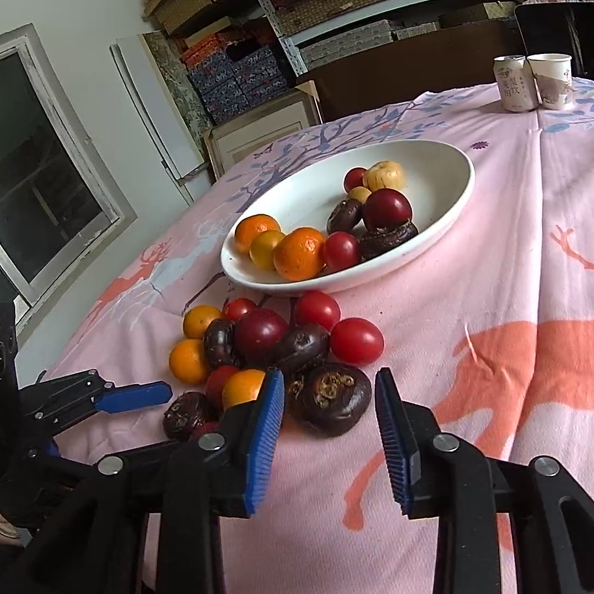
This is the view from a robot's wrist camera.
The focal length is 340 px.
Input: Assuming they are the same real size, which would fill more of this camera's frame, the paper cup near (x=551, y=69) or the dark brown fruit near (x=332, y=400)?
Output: the dark brown fruit
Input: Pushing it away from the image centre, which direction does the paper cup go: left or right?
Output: right
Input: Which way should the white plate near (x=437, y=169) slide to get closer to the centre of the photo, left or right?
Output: left
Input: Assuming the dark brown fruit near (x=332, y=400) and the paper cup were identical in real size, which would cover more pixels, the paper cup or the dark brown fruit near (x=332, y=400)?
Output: the dark brown fruit
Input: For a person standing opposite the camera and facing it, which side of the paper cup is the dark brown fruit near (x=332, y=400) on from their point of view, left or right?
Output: right
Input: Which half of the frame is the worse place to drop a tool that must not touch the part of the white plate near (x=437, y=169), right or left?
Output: right
